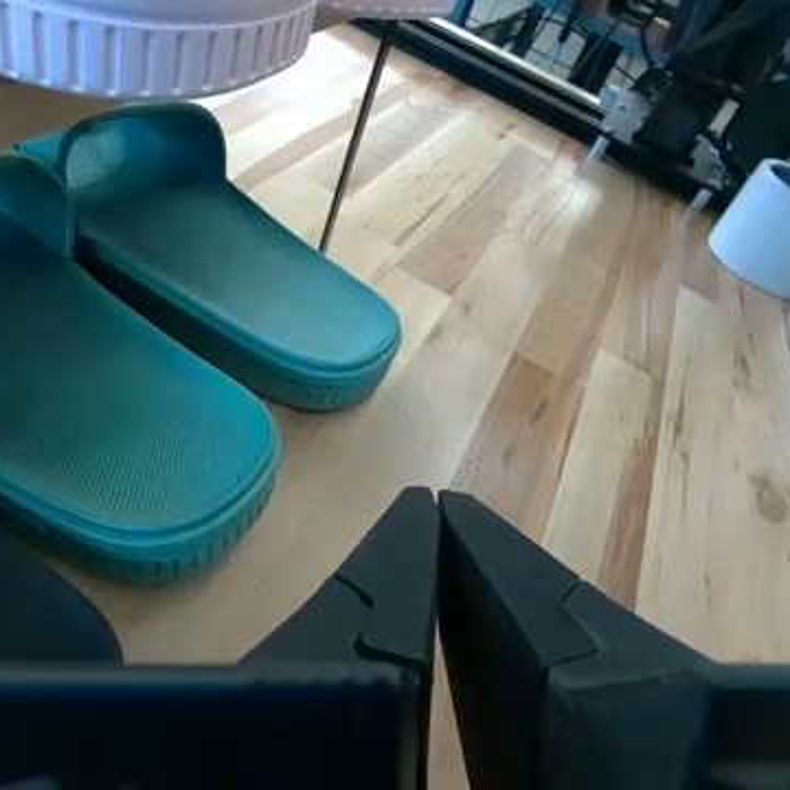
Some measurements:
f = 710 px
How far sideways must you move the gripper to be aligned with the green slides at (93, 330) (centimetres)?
left by 12 cm
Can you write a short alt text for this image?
A pair of teal slides on a wood-plank surface, seen past the dark jaws of a gripper.
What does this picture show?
It shows two teal slides on a light wood surface, with pale ribbed objects at the top left, a white cylindrical object at the right, black equipment at the top right, and dark gripper jaws in front.
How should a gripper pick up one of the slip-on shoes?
Pinch it gently by the edge of its strap or the side of its sole, and lift slowly so it doesn't twist.
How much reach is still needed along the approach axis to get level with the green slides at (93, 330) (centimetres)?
17 cm
